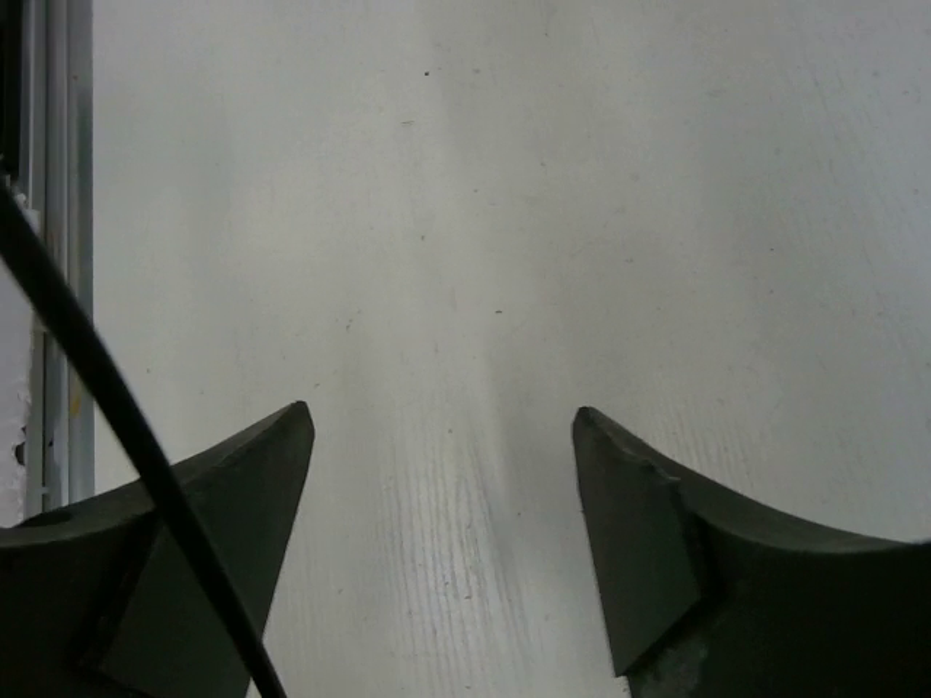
Distance from the claw tips to the thin curved black headband located at (205, 563) is estimated at 7.0 centimetres.
